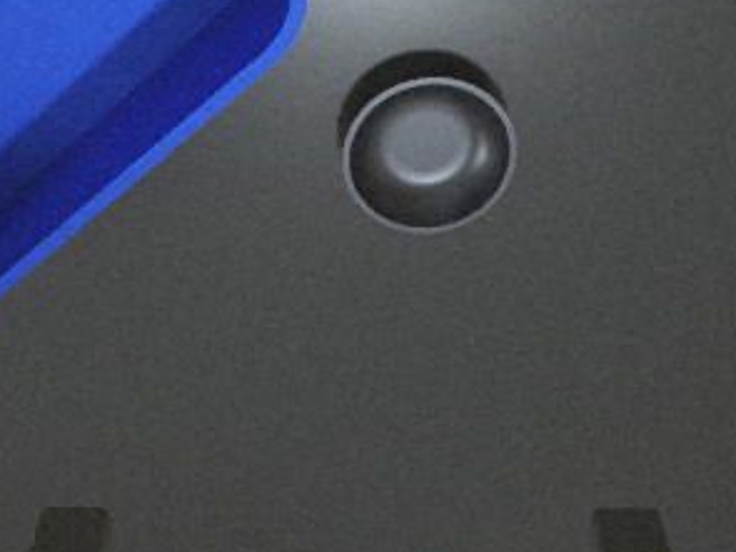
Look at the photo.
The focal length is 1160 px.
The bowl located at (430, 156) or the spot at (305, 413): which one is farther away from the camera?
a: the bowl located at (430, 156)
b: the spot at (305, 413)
b
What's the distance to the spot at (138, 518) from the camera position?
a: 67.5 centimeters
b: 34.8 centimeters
a
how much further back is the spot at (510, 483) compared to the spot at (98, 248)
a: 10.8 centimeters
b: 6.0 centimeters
a
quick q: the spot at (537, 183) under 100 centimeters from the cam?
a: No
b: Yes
b
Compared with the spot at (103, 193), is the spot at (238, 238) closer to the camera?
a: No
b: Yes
a
